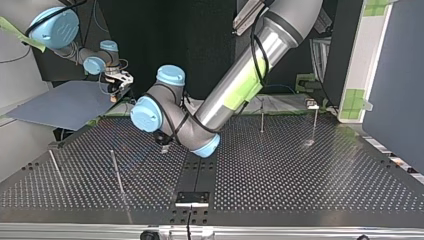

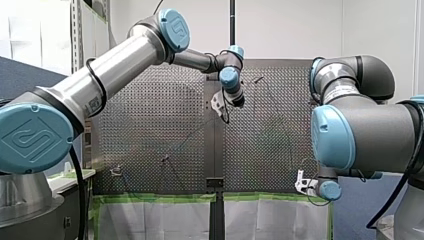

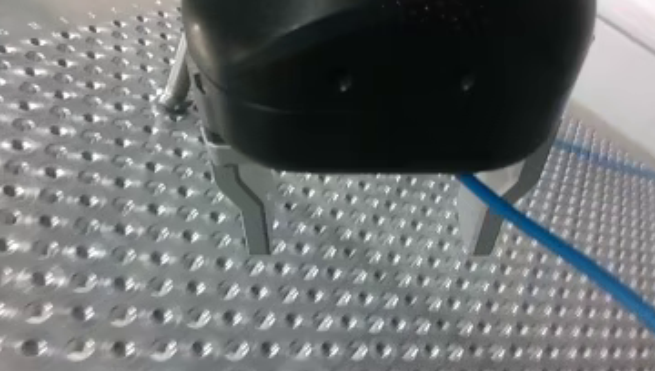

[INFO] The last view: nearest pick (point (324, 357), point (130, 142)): Point (324, 357)
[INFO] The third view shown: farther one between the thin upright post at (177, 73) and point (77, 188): The thin upright post at (177, 73)
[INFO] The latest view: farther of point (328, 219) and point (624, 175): Point (624, 175)
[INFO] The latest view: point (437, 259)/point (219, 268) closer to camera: Point (219, 268)
